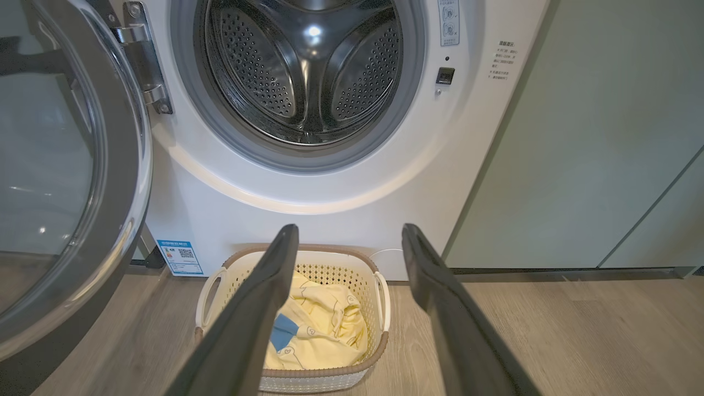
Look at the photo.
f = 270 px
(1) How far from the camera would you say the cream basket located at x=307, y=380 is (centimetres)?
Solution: 37.7 centimetres.
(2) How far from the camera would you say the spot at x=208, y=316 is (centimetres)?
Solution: 42.6 centimetres.
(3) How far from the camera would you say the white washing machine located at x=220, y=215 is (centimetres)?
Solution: 49.0 centimetres.
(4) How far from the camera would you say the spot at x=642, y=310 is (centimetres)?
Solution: 65.5 centimetres.
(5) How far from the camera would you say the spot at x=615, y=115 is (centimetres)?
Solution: 39.6 centimetres.
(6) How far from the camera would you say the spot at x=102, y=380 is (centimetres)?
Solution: 45.9 centimetres.
